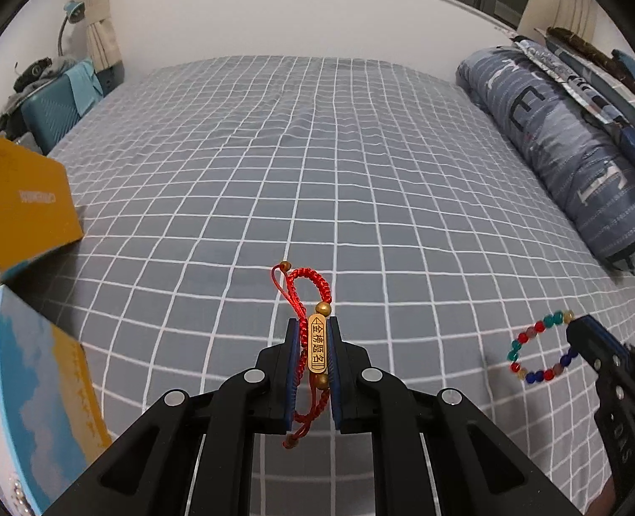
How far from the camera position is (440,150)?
475 mm

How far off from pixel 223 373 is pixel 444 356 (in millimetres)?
190

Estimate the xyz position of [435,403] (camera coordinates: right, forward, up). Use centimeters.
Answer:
(3.5, 6.1, -4.2)

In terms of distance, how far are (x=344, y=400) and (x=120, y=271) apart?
0.276 m

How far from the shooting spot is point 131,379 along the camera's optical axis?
15.8cm

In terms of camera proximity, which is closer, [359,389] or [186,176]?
[359,389]

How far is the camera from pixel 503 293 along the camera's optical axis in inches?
9.79

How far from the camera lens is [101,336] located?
17.4cm

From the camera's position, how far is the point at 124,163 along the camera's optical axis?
377 mm

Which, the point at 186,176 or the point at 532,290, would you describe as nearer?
the point at 532,290

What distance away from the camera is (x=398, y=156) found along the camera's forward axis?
1.426ft

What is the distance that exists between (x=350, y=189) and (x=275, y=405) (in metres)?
0.318

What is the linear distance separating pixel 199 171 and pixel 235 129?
15.6cm

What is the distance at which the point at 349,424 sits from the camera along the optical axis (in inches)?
2.39

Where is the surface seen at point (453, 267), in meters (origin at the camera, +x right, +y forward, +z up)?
(0.157, 0.269, -0.010)

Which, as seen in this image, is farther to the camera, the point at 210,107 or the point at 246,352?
the point at 210,107

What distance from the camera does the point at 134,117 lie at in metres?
0.511

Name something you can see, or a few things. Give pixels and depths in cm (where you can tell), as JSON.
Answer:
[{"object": "red bracelet", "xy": [309, 348]}, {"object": "bed", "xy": [355, 180], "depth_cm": 36.4}]
